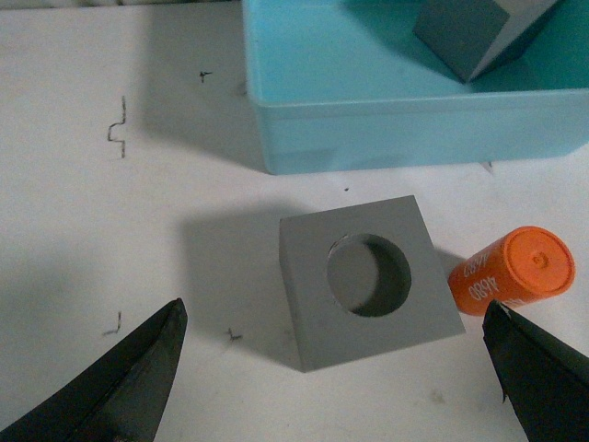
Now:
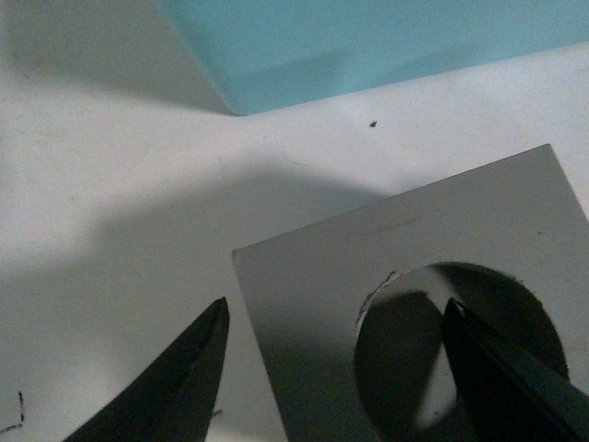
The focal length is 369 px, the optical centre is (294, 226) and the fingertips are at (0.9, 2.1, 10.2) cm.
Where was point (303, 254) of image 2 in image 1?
[309, 223]
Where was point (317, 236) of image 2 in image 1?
[316, 217]
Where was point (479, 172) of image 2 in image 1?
[383, 202]
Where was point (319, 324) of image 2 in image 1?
[313, 249]
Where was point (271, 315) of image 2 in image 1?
[294, 244]
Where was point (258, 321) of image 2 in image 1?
[288, 246]
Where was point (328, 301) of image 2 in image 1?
[318, 241]
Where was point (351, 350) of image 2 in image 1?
[325, 262]
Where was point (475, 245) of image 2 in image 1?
[379, 229]
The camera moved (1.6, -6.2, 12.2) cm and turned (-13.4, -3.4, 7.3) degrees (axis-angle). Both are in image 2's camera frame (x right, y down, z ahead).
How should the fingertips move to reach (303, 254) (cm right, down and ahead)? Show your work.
In image 1: (309, 223)
Lens distortion: small
With the camera's turn undone = (309, 223) rotated by (13.4, 3.4, -7.3) degrees = (326, 132)
Parallax in y = 132 - 254 = -122 px
Pixels from centre = 132 - 226 = -94 px
Depth = (focal length × move down - pixels from centre × move ahead) / parallax = (369 × (-6.2) - (-94) × 12.2) / (-122) = (-2287.8 - (-1146.8)) / (-122) = -1141 / (-122) = 9.4 cm
Right of the camera = (x - centre x) × depth / focal length = (303 - 294) × 9.4 / 369 = 0.2 cm
Down from the camera = (y - centre y) × depth / focal length = (254 - 226) × 9.4 / 369 = 0.7 cm
Offset = (right, down, depth) - fingertips = (0.2, 0.7, 9.4) - (0.9, 2.1, 10.2) = (-0.7, -1.4, -0.8) cm
If I closed now, would that point be between the fingertips? maybe
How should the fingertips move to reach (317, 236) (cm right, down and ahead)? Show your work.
In image 1: (316, 217)
Lens distortion: small
With the camera's turn undone = (316, 217) rotated by (13.4, 3.4, -7.3) degrees = (332, 124)
Parallax in y = 124 - 236 = -112 px
Pixels from centre = 124 - 226 = -102 px
Depth = (focal length × move down - pixels from centre × move ahead) / parallax = (369 × (-6.2) - (-102) × 12.2) / (-112) = (-2287.8 - (-1244.4)) / (-112) = -1043.4 / (-112) = 9.3 cm
Right of the camera = (x - centre x) × depth / focal length = (317 - 294) × 9.3 / 369 = 0.6 cm
Down from the camera = (y - centre y) × depth / focal length = (236 - 226) × 9.3 / 369 = 0.3 cm
Offset = (right, down, depth) - fingertips = (0.6, 0.3, 9.3) - (0.9, 2.1, 10.2) = (-0.3, -1.8, -0.9) cm
If I closed now, would that point be between the fingertips? no
